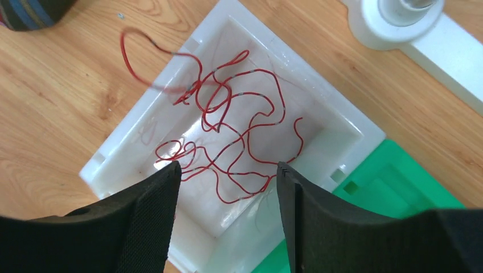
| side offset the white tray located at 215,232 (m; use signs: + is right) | -0.016 |
